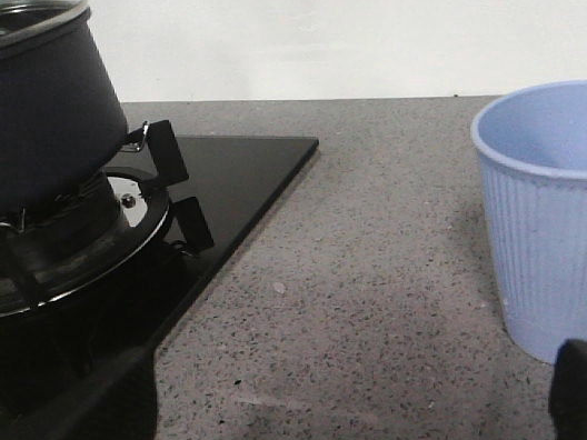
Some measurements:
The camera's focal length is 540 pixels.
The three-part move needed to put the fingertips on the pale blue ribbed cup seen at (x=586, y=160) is 99 millimeters right, 18 millimeters up and 132 millimeters forward.
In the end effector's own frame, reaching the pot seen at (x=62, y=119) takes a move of 164 millimeters left, 24 millimeters up and 214 millimeters forward.
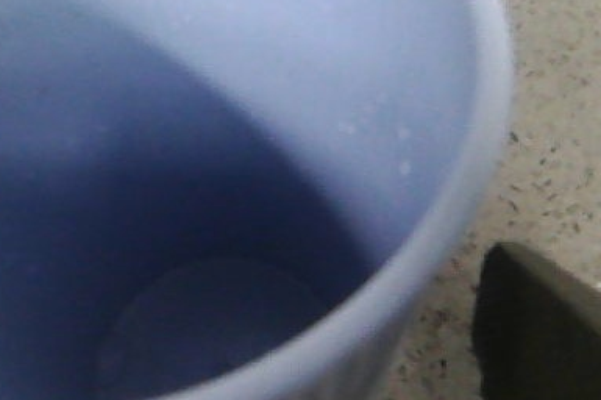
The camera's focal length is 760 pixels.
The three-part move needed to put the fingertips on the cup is 20 millimeters left, 11 millimeters up and 29 millimeters forward.
